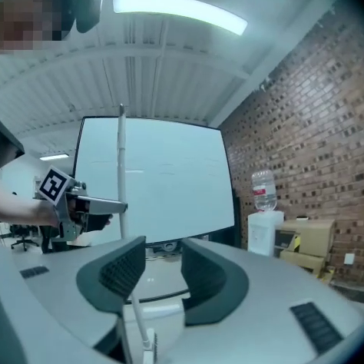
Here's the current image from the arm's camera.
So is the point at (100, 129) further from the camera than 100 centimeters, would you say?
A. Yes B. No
B.
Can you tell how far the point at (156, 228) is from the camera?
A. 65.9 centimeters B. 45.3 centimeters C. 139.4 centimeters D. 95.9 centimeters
A.
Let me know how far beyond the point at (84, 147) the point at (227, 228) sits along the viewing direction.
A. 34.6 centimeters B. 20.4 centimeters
A.
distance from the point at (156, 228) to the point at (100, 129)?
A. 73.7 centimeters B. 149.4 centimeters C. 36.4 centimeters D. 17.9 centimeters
A.
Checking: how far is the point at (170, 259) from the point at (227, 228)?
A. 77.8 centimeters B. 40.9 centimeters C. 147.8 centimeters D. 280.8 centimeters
C.
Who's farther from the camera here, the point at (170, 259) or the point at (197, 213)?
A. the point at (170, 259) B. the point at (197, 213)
A.
